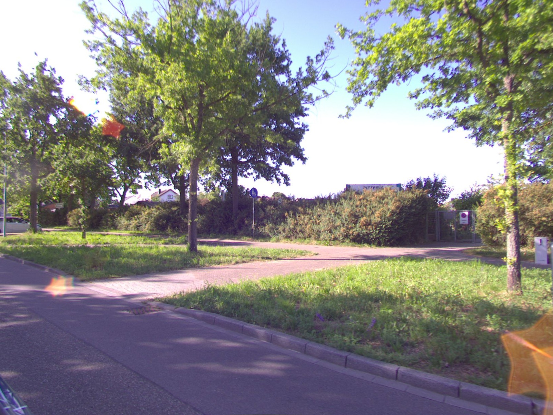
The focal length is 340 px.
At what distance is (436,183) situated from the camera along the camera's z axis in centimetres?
1965

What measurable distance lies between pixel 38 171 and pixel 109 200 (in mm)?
22870

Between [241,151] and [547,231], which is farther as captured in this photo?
[241,151]

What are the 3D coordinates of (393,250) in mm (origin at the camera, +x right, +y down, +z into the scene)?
(4874, 1754, 14582)

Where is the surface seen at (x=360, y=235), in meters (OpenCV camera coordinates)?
(3.88, 1.25, 16.08)

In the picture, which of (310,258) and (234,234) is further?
(234,234)

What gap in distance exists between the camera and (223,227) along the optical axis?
2230 cm

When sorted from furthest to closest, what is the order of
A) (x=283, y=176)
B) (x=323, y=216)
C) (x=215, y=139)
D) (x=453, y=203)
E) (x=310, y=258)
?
(x=453, y=203)
(x=283, y=176)
(x=323, y=216)
(x=215, y=139)
(x=310, y=258)

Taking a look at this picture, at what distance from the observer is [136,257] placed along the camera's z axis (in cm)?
1146

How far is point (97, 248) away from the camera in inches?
563

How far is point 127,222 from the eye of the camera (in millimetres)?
30309

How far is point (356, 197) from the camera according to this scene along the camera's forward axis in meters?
17.5

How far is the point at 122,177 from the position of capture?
2945 cm

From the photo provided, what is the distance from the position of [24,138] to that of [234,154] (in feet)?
59.3

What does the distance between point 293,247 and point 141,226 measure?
58.6 ft

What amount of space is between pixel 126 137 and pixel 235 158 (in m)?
7.69

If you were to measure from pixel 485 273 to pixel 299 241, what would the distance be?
10.1 meters

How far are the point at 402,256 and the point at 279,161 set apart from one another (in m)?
13.0

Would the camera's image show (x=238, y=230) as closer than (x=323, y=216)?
No

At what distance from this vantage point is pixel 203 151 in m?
11.8

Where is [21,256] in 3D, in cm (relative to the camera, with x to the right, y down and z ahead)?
(-906, 171, 1199)

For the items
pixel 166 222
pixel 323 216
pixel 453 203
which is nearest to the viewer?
pixel 323 216

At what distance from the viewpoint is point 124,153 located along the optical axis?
23.0 m
